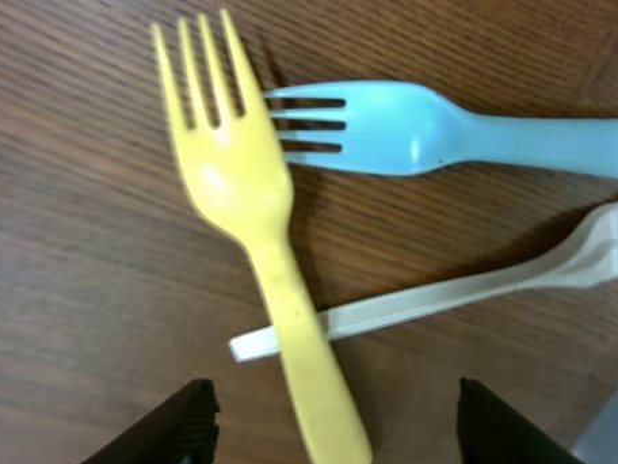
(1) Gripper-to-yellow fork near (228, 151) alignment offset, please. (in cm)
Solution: Left 2.7 centimeters, up 4.5 centimeters.
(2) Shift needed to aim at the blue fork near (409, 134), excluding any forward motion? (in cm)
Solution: Right 2.1 centimeters, up 4.5 centimeters.
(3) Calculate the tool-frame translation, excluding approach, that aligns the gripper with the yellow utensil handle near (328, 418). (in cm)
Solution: Left 0.3 centimeters, down 4.6 centimeters.
